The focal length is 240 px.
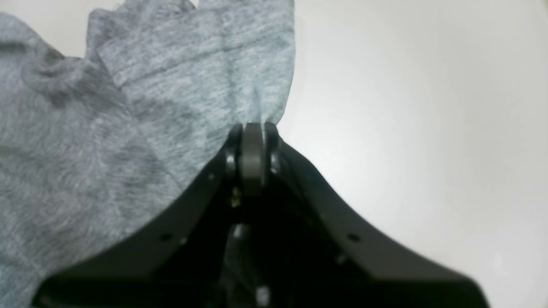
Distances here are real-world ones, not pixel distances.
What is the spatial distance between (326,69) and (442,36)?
0.056 meters

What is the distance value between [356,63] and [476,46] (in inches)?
2.16

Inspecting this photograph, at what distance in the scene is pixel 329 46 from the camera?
11.5 centimetres

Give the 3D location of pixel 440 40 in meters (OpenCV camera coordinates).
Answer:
(0.079, -0.054, 0.110)

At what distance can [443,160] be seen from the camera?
10.6 cm

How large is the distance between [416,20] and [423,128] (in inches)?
2.06

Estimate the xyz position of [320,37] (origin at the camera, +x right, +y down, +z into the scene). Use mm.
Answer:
(22, -58, 116)

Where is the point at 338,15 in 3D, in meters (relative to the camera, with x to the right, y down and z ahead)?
(0.032, -0.069, 0.116)

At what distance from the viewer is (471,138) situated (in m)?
0.105

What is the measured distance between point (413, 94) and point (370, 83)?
2.0 centimetres

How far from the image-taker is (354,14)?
115 millimetres

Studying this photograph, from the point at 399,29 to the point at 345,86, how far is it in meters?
0.038

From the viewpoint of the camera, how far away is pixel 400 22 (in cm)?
11.2

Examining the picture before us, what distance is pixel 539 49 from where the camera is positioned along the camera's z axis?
10.3cm

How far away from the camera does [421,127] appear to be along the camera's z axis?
0.108 metres

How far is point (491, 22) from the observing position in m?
0.108

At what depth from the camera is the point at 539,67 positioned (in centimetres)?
10.2
